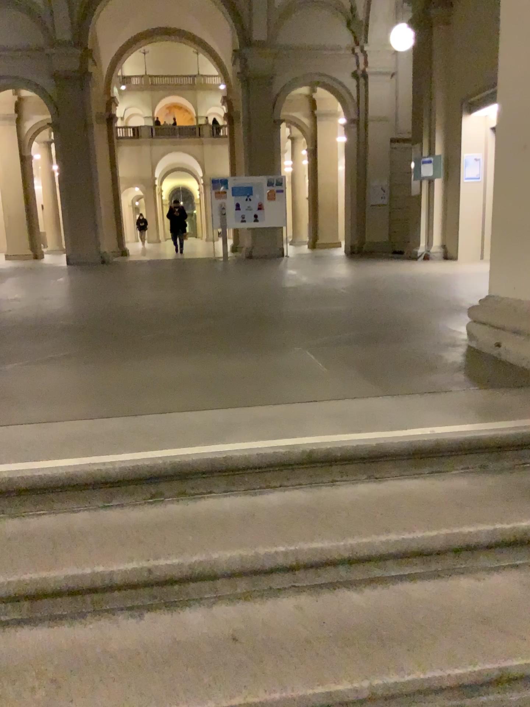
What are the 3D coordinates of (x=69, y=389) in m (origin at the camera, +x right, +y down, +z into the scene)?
(-0.84, 0.19, 2.54)

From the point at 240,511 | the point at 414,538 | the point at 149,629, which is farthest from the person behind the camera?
the point at 240,511

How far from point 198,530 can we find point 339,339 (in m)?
2.03

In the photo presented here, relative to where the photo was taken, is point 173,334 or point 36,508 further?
point 173,334

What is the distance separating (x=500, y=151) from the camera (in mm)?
2838

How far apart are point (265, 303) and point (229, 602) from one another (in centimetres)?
355

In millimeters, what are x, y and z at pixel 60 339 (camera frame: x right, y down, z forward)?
(-1282, -38, 3695)

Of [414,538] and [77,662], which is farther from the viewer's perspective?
[414,538]

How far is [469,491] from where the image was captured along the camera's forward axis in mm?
1761

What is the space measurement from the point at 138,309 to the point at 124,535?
11.1 feet

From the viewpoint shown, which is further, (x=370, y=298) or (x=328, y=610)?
(x=370, y=298)

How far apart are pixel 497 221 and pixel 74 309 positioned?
3337mm

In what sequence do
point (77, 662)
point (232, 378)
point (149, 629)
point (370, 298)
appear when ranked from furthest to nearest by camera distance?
point (370, 298)
point (232, 378)
point (149, 629)
point (77, 662)

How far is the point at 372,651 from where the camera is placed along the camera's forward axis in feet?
4.36

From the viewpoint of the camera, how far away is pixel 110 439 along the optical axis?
1.90m

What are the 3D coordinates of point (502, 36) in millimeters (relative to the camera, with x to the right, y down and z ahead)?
(1131, -1468, 2775)

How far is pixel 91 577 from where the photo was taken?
1476 mm

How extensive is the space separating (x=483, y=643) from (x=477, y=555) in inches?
12.6

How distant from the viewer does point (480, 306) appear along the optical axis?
3.03 meters

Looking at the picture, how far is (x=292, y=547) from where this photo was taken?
151 centimetres

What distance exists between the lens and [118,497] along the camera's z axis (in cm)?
177

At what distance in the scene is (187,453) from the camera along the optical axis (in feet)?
5.86

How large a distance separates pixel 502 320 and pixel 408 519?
1499 mm
